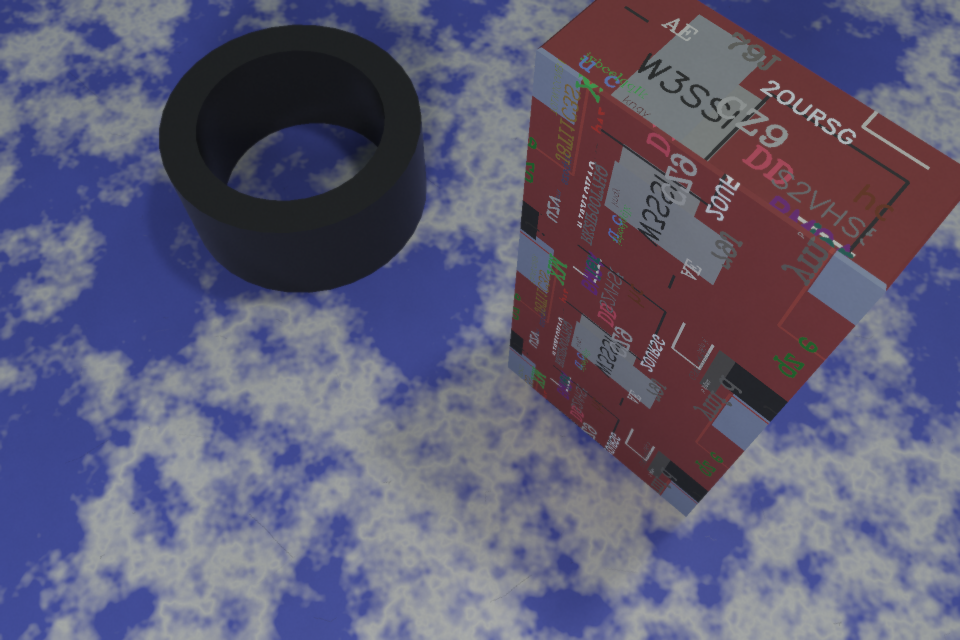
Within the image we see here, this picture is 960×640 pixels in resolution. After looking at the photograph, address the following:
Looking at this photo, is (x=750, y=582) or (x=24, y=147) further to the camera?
(x=24, y=147)

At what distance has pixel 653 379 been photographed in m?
0.27

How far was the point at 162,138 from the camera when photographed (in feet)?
1.16

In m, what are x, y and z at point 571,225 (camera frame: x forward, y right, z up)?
(0.244, 0.025, 0.026)

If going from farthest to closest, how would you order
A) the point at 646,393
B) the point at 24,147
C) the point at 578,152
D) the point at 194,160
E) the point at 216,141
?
the point at 24,147
the point at 216,141
the point at 194,160
the point at 646,393
the point at 578,152

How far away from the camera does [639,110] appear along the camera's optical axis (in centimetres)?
19.1

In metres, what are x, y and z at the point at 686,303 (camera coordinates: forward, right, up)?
(0.229, 0.053, 0.004)

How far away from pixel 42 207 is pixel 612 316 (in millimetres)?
274

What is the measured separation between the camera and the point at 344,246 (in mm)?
353

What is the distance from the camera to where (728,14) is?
450 mm

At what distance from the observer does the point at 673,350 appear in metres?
0.25

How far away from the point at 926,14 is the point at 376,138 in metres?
0.29

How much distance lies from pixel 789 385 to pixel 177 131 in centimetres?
25.7

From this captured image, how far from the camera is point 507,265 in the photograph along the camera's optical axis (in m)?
0.38

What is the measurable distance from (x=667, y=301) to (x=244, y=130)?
24.1cm

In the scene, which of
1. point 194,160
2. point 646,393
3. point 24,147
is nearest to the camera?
point 646,393

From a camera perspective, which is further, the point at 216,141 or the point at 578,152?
the point at 216,141

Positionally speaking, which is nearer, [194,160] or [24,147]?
[194,160]

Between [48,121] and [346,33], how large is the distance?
154 mm

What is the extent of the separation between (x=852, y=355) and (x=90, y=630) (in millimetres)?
313

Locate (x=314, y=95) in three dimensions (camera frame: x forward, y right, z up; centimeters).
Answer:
(40.0, -7.5, 10.1)

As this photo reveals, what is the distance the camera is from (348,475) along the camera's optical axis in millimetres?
342

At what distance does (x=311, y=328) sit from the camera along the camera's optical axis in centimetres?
37.0
